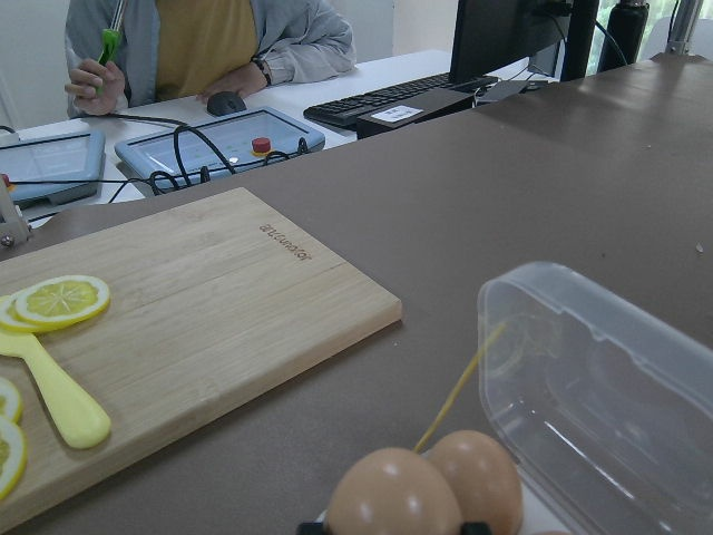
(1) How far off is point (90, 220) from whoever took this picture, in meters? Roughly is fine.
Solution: Somewhere near 0.49 meters.
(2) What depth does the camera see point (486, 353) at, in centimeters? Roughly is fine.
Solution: 22 centimeters, roughly.
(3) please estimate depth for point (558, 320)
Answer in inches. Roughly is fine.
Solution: 8 inches from the camera.
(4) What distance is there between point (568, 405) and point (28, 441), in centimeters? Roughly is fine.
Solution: Around 27 centimeters, point to point.
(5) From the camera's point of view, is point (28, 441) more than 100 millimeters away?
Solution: yes
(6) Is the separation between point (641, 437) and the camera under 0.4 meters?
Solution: yes
